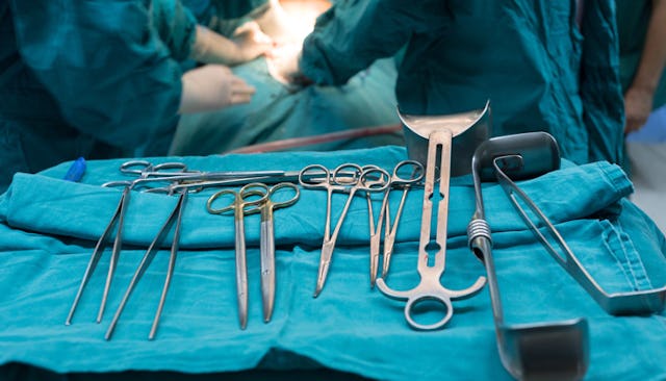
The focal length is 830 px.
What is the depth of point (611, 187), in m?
0.85
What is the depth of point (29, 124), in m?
1.33
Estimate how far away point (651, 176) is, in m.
1.64
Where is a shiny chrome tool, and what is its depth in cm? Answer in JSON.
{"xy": [441, 164], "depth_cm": 88.2}
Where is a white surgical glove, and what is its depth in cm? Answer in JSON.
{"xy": [230, 48], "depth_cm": 178.7}
